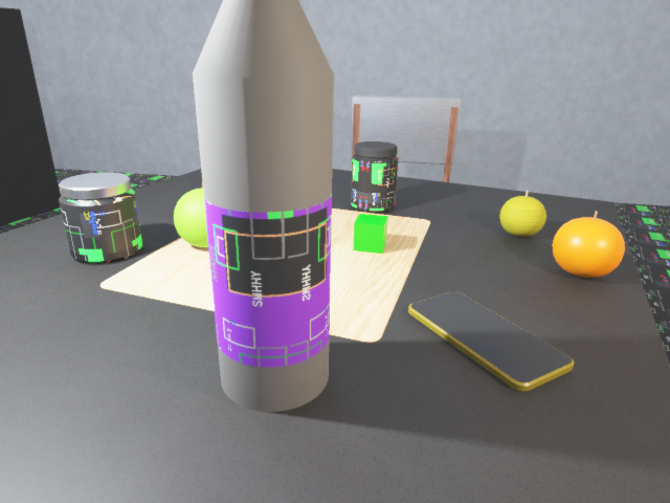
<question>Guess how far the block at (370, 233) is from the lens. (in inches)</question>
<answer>Estimated at 24.2 in.</answer>
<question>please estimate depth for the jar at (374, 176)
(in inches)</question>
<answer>Looks like 29.4 in.</answer>
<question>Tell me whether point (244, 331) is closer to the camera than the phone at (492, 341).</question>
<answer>yes</answer>
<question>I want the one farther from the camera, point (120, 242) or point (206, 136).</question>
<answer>point (120, 242)</answer>
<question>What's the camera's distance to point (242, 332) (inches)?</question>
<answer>12.8 in or so.</answer>
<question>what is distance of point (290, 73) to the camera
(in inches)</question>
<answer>The depth is 10.3 in.</answer>
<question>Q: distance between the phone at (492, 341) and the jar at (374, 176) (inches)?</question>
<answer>I'd say 15.2 in.</answer>
